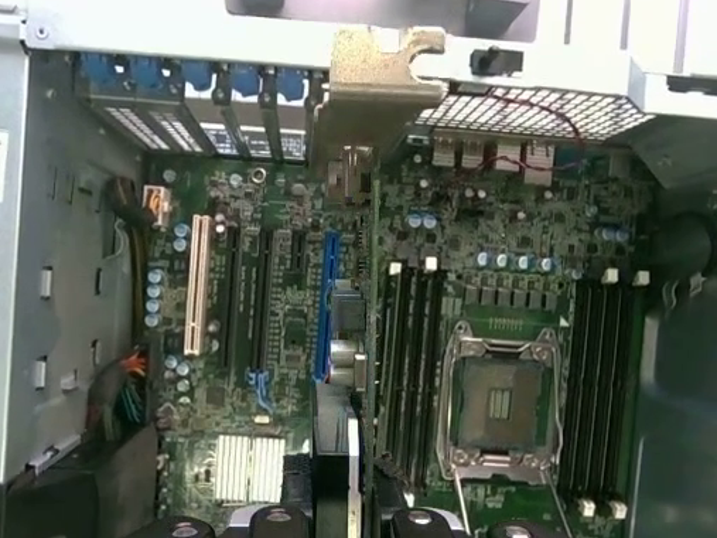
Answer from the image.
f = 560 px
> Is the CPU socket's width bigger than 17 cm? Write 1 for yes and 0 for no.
0
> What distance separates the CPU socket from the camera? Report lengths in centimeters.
35.8
